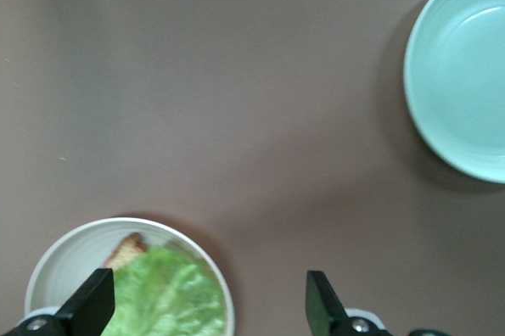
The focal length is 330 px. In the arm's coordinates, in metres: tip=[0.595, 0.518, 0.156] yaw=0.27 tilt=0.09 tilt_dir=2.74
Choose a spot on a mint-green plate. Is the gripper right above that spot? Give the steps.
Mint-green plate: at (455, 55)
Spot straight below the gripper: (235, 208)
Error right in the image ~ 0.205 m
Error up in the image ~ 0.142 m
Image right, in the arm's axes = (cos(yaw), sin(yaw)) = (cos(0.27), sin(0.27)) = (0.964, 0.267)
Image up, in the arm's axes = (-sin(yaw), cos(yaw)) = (-0.267, 0.964)
Move = error right * image right + error up * image up = 0.205 * (0.964, 0.267) + 0.142 * (-0.267, 0.964) = (0.160, 0.192) m
Target = tip + move = (0.595, 0.518) + (0.160, 0.192) = (0.755, 0.710) m
Distance to move = sqrt(0.160**2 + 0.192**2) = 0.250 m
Lined up (within 0.02 m)? 0.250 >= 0.02, so no
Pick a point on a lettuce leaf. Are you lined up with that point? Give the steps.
Lettuce leaf: at (168, 316)
Spot straight below the gripper: (235, 208)
Error right in the image ~ -0.060 m
Error up in the image ~ -0.092 m
Image right, in the arm's axes = (cos(yaw), sin(yaw)) = (cos(0.27), sin(0.27)) = (0.964, 0.267)
Image up, in the arm's axes = (-sin(yaw), cos(yaw)) = (-0.267, 0.964)
Move = error right * image right + error up * image up = -0.060 * (0.964, 0.267) + (-0.092) * (-0.267, 0.964) = (-0.033, -0.105) m
Target = tip + move = (0.595, 0.518) + (-0.033, -0.105) = (0.562, 0.413) m
Distance to move = sqrt((-0.033)**2 + (-0.105)**2) = 0.110 m
Lined up (within 0.02 m)? 0.110 >= 0.02, so no
